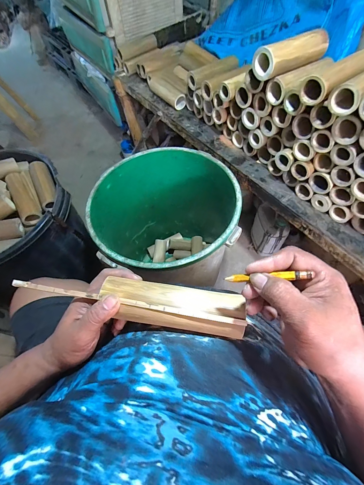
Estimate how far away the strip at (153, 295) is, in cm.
27.9
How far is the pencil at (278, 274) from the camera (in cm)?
22.5
